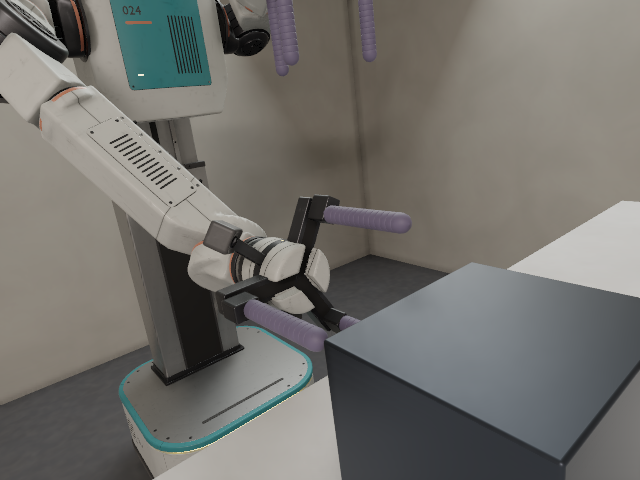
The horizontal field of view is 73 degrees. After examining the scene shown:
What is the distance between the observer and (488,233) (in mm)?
2210

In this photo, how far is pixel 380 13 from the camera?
92.82 inches

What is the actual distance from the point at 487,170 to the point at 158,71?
65.61 inches

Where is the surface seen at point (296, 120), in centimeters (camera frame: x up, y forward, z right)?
(67.1, 242.0, -13.2)

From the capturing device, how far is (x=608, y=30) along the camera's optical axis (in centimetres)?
159.4

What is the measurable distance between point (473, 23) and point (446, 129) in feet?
1.624

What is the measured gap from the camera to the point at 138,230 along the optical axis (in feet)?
3.791

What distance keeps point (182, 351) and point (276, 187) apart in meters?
1.290

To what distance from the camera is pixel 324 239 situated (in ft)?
8.800

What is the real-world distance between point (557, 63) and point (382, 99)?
0.971m

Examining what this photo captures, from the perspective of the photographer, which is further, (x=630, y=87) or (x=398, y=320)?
(x=630, y=87)

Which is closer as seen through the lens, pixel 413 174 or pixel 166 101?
pixel 166 101

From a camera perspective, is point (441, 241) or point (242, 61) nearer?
point (242, 61)

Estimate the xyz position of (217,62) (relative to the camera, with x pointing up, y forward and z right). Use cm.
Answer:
(42.7, 103.8, -24.7)

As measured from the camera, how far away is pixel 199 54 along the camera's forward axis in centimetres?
99.2

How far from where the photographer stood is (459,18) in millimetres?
2021

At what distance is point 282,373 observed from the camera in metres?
1.258

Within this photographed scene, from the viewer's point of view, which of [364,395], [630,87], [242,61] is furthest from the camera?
[242,61]

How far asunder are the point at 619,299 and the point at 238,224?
0.372 meters

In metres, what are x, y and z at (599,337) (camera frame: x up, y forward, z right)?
(-0.048, 0.214, 0.139)

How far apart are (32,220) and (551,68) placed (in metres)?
2.187

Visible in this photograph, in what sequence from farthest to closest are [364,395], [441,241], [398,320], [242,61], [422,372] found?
[441,241] > [242,61] > [398,320] > [364,395] > [422,372]

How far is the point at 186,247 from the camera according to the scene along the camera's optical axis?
1.701ft
